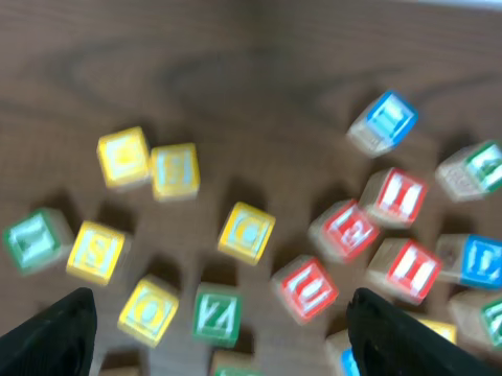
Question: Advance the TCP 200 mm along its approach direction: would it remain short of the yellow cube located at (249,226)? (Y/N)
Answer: N

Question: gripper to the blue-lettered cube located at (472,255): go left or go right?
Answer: right

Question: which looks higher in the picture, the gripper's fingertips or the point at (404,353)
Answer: the gripper's fingertips

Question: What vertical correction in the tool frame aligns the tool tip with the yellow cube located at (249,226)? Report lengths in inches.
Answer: down: 2.0 in

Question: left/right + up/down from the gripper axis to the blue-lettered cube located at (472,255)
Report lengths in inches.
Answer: right: 6.9 in, down: 2.8 in

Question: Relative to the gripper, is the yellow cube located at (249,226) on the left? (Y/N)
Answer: N

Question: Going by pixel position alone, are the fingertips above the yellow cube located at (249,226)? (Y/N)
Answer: N

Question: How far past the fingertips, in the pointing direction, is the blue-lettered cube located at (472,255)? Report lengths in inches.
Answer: ~4.7 in

